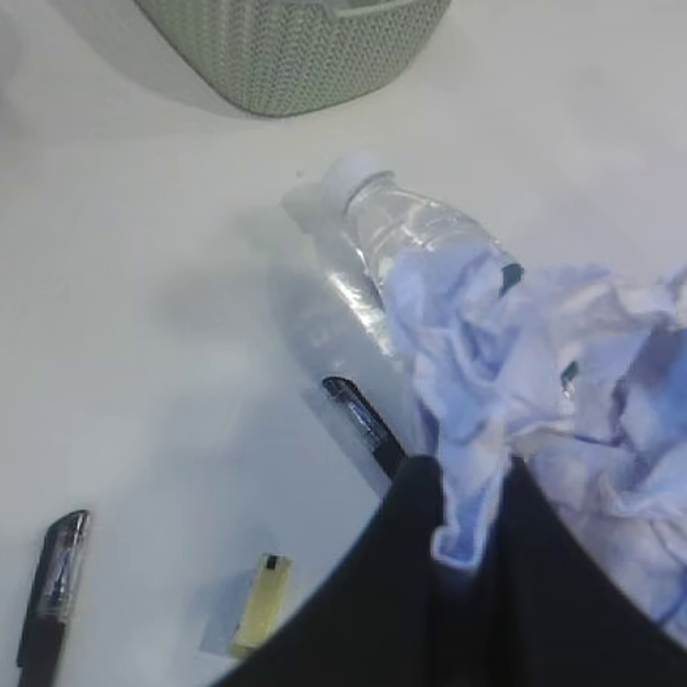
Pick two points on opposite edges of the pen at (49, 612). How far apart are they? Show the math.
Actual size ≈ 1.4 cm
Edges: (27, 607), (68, 617)
Size in the image = √((68 - 27)² + (617 - 607)²) = 42 px
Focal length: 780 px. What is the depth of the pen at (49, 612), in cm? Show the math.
Distance from the camera = focal length · actual size / size in the image = 780 · 1.4 / 42 = 26.0 cm
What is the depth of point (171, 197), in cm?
37.4
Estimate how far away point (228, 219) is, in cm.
37.8
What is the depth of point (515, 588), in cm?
8.2
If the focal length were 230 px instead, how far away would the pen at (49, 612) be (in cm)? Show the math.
Distance from the camera = focal length · actual size / size in the image = 230 · 1.4 / 42 = 7.7 cm
